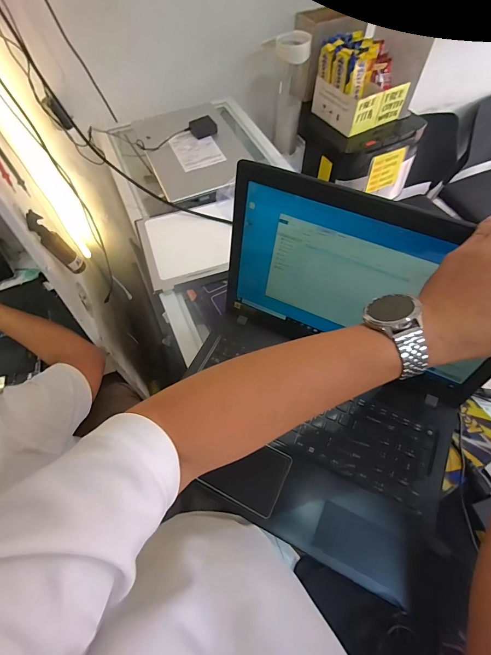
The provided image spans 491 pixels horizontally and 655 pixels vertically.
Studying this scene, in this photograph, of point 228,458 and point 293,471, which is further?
point 293,471

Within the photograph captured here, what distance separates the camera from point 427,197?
170.2cm

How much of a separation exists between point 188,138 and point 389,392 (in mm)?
746

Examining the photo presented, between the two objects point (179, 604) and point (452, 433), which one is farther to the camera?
point (452, 433)

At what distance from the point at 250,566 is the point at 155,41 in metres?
1.264

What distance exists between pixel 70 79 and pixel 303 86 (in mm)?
635

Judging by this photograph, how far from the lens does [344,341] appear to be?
0.902ft

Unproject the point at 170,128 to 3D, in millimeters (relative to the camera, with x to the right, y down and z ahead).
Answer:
(-189, -502, 819)

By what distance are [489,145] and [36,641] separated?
7.150 ft

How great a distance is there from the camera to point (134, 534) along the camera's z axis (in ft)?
0.647

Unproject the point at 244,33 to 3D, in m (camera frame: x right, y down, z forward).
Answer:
(-0.002, -0.869, 0.960)

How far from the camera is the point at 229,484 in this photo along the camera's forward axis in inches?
16.42

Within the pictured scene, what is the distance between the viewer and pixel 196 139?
81.2 centimetres

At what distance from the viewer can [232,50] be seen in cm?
98.5

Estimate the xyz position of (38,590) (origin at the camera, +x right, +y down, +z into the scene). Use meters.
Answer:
(-0.097, 0.123, 0.153)

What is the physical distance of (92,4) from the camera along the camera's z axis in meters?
0.828

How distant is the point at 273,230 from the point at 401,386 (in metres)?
0.292

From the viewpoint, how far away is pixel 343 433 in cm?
45.2

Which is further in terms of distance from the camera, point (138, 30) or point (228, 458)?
point (138, 30)

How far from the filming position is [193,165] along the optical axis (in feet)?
2.508

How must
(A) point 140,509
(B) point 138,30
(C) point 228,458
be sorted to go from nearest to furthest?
(A) point 140,509
(C) point 228,458
(B) point 138,30

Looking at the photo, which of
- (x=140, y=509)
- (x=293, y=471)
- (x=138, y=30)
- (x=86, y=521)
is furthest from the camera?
(x=138, y=30)

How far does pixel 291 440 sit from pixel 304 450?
0.072ft
